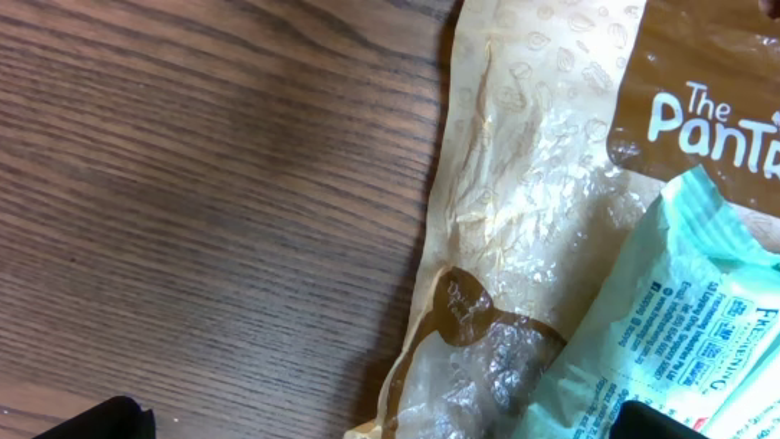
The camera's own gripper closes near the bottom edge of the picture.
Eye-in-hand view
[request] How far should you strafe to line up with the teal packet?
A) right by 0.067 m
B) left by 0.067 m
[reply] A
